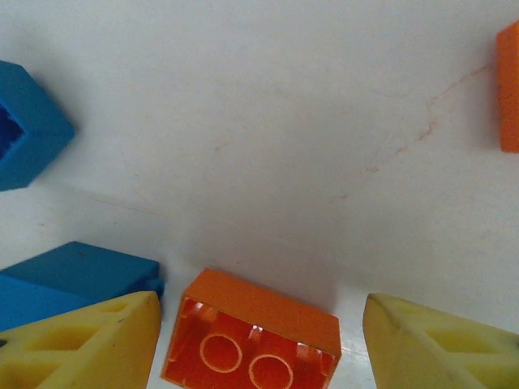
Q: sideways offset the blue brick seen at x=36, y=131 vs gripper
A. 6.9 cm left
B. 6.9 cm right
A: A
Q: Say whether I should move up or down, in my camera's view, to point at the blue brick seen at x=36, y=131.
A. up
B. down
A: A
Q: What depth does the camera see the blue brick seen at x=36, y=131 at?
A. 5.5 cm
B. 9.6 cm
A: B
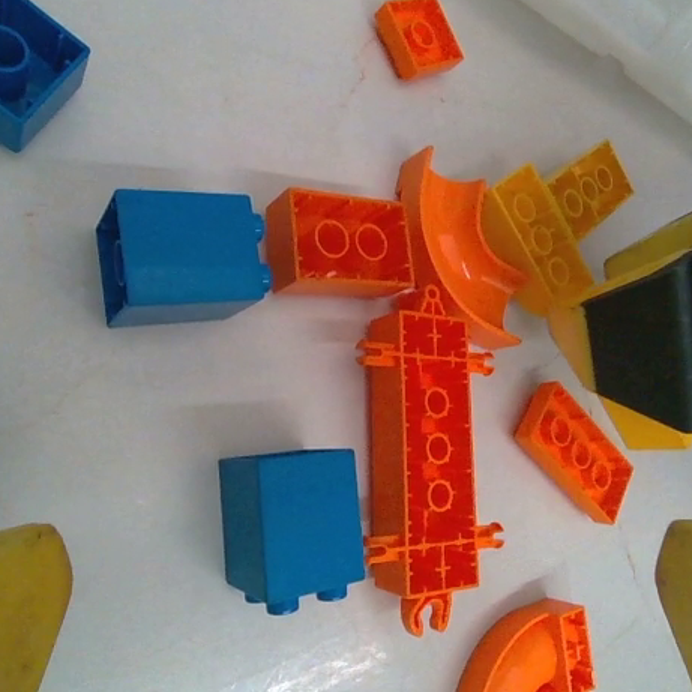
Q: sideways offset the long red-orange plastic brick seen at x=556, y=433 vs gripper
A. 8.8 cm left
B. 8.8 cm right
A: B
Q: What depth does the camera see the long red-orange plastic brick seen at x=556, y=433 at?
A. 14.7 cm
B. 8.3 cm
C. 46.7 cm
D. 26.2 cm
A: D
